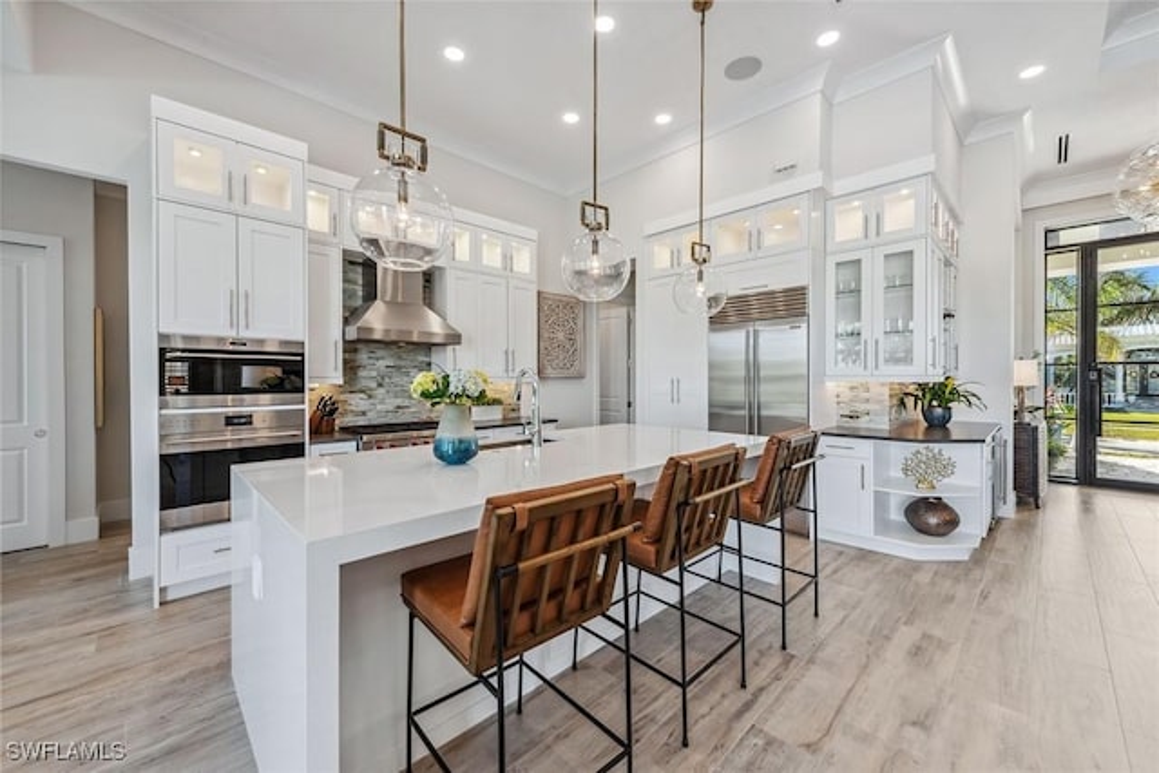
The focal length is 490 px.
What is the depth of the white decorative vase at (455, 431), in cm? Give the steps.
Opposite edges: (455, 404), (455, 465)
Physical size ≈ 26.7 cm
Apparent size = 465 - 404 = 61 px
Depth = focal length * physical size / apparent size = 490 * 26.7 / 61 = 214.5 cm
